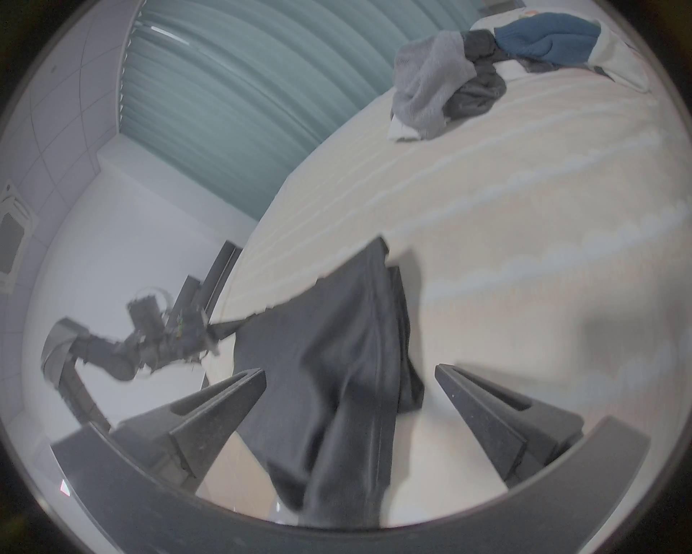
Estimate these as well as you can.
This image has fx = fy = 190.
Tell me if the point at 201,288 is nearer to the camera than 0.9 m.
No
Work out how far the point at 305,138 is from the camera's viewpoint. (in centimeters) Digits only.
129.1
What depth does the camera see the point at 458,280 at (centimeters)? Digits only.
11.7
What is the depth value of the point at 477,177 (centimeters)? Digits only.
13.7
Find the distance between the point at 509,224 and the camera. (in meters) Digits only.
0.103
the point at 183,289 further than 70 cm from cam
Yes
